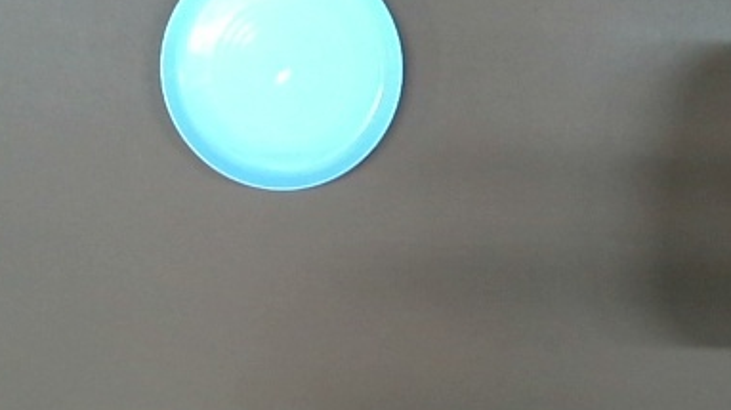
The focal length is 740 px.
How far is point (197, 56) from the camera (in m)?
0.58
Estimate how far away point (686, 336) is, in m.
0.63
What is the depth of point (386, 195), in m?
0.61
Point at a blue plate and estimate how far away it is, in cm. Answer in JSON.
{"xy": [283, 54], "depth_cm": 57.9}
